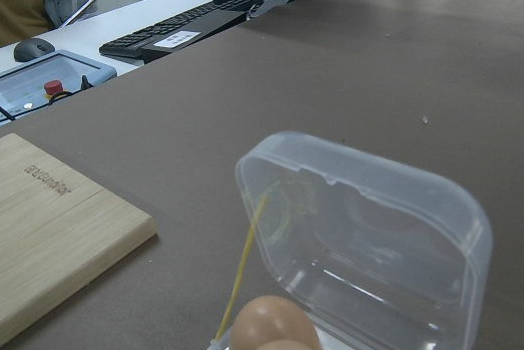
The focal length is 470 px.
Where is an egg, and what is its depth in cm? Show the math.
Pixel: (271, 317)
Edges: (230, 333), (312, 323)
Size in pixels = √((312 − 230)² + (333 − 323)²) = 83 px
Real size ≈ 3.8 cm
Distance = focal length × real size ÷ size in pixels = 470 × 3.8 ÷ 83 = 21.5 cm
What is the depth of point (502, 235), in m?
0.316
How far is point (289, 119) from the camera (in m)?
0.482
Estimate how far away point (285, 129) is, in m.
0.465
